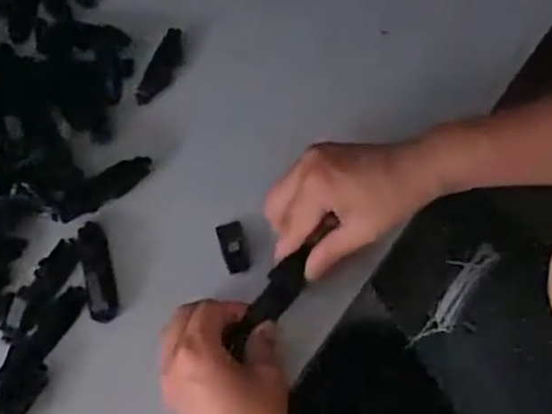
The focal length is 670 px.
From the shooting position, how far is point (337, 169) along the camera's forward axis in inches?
16.46

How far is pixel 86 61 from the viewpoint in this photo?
0.590m

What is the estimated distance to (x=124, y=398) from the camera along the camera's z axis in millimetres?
462

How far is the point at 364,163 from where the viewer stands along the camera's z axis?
0.425m

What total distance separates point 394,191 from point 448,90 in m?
0.247

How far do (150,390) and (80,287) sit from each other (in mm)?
86

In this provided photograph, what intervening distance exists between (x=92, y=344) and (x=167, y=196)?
0.412 feet

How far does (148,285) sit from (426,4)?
14.93 inches

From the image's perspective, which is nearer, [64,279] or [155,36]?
[64,279]

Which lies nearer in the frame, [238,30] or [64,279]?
[64,279]

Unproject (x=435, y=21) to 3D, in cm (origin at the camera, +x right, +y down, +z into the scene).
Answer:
(15.3, -17.8, 63.8)

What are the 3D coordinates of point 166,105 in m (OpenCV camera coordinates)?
(-0.092, -0.085, 0.564)

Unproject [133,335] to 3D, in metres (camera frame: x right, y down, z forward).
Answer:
(-0.100, 0.090, 0.471)

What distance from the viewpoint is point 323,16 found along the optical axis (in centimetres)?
63.2

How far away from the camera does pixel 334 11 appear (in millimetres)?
636

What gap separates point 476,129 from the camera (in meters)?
0.438

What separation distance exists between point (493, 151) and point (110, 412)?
30.8 cm

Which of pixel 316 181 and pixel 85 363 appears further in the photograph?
pixel 85 363

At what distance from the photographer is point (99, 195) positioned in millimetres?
515

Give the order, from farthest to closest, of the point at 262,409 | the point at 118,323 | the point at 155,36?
the point at 155,36 > the point at 118,323 > the point at 262,409

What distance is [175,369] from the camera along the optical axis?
0.385 metres

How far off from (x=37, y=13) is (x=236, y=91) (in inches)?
7.91

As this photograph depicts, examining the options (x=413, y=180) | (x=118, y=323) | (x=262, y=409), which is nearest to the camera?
(x=262, y=409)
